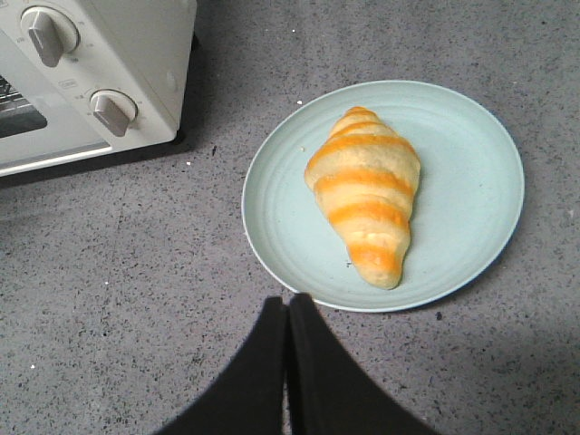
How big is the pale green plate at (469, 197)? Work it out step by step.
Physical size ≈ 19.6 cm
Edges: (243, 196), (523, 196)
Size in the image = 523 - 243 = 280 px
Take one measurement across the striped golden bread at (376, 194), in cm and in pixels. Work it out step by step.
Physical size ≈ 7.3 cm
Edges: (329, 222), (419, 170)
Size in the image = √((419 - 329)² + (222 - 170)²) = 104 px
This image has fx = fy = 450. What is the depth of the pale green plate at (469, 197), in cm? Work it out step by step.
Distance = focal length × physical size / size in the image = 450 × 19.6 / 280 = 31.5 cm
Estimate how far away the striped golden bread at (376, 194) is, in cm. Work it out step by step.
Distance = focal length × physical size / size in the image = 450 × 7.3 / 104 = 31.6 cm
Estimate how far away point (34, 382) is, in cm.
33.9
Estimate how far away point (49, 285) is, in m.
0.387
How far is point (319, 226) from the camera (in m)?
0.344
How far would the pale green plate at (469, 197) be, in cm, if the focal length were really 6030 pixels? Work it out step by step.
Distance = focal length × physical size / size in the image = 6030 × 19.6 / 280 = 422.1 cm
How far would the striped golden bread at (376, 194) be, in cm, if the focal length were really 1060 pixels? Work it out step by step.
Distance = focal length × physical size / size in the image = 1060 × 7.3 / 104 = 74.4 cm
